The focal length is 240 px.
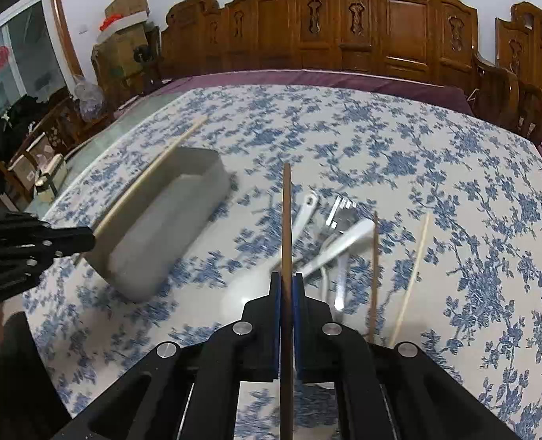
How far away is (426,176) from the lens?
0.936 ft

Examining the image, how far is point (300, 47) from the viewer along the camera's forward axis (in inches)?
41.22

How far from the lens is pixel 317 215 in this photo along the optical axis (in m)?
0.275

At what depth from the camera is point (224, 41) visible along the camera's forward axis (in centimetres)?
123.2

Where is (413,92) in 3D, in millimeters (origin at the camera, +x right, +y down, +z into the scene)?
(554, -507, 741)

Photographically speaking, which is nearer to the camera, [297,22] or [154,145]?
[154,145]

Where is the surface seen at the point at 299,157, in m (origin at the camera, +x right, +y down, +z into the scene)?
(0.041, -0.094, 0.354)

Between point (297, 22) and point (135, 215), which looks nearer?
point (135, 215)

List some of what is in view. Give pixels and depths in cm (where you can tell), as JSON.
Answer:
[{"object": "plum-coloured undercloth", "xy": [327, 79], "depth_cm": 91.4}, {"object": "dark chopstick", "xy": [286, 223]}]

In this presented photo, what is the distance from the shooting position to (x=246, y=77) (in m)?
1.125

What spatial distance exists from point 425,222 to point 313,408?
22.4 cm

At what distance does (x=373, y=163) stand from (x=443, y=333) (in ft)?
0.803

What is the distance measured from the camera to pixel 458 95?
0.693 metres

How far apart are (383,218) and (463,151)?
24.0 centimetres

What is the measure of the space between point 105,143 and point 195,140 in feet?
1.372

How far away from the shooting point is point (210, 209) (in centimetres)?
29.7

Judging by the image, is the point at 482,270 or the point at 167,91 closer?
the point at 482,270

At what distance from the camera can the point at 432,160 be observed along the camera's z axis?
305mm
